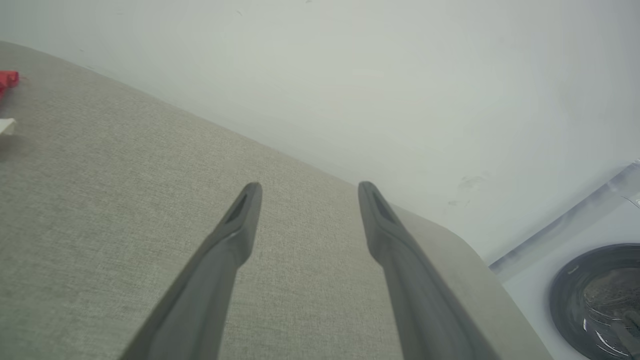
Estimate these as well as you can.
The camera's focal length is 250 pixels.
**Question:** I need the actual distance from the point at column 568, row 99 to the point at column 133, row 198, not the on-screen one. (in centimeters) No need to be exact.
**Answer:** I get 105 cm.

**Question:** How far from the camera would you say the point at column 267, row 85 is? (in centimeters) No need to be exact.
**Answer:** That's 57 cm.

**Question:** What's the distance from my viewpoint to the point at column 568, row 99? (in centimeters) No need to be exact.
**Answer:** Approximately 68 cm.

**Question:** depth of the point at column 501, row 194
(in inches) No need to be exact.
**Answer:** Close to 34 in.

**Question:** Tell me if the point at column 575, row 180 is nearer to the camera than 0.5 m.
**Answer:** No

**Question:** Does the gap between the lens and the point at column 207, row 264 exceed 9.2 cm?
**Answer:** No

